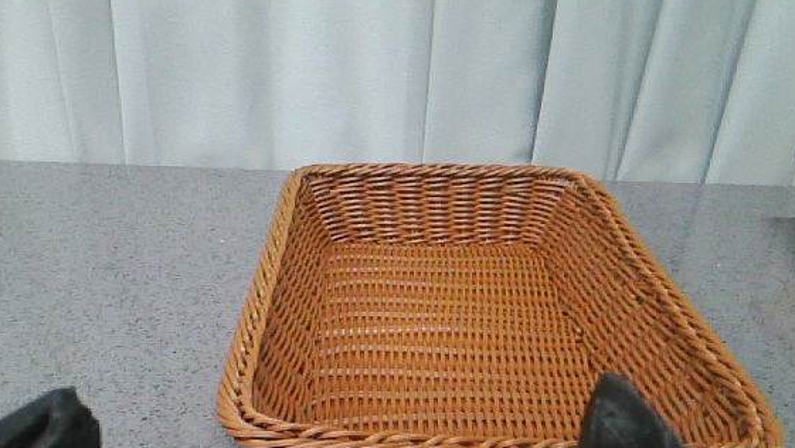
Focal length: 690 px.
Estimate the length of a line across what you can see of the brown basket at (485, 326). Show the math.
Physical span ≈ 24.2 cm
Edge pixels: (234, 335), (719, 338)
Apparent span = √((719 − 234)² + (338 − 335)²) = 485 px
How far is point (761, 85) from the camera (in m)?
0.695
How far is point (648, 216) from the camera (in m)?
0.661
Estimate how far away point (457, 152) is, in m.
0.732
